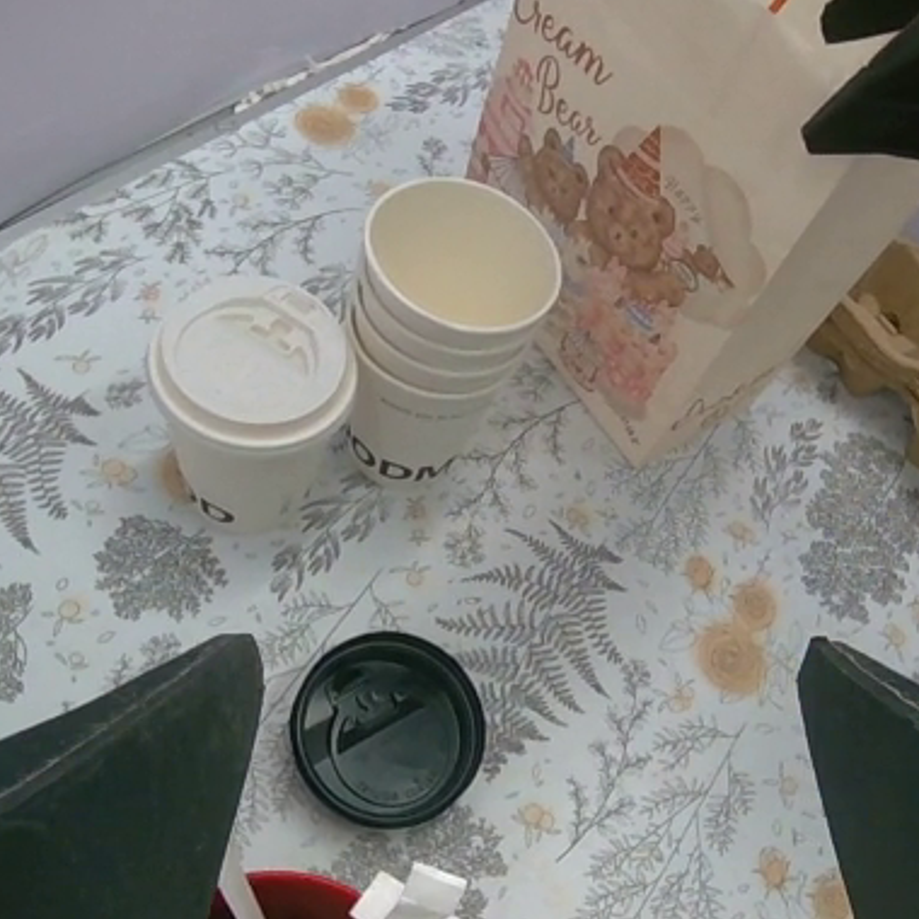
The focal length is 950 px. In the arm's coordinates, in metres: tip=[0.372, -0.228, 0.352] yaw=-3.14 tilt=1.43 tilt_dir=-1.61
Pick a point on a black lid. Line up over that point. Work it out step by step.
Black lid: pixel (388, 726)
Where the gripper would land: (383, 866)
Gap right in the image ≈ 0.017 m
Gap up in the image ≈ 0.098 m
Image right, in the arm's axes = (cos(yaw), sin(yaw)) = (cos(-3.14), sin(-3.14)) = (-1.000, -0.002)
Image up, in the arm's axes = (-sin(yaw), cos(yaw)) = (0.002, -1.000)
Move = gap right × image right + gap up × image up = 0.017 × (-1.000, -0.002) + 0.098 × (0.002, -1.000) = (-0.017, -0.098) m
New position = tip + move = (0.372, -0.228) + (-0.017, -0.098) = (0.355, -0.326) m
Length of the move = √((-0.017)² + (-0.098)²) = 0.099 m
Lined up before the move (within 0.02 m)? 0.099 ≥ 0.02, so no
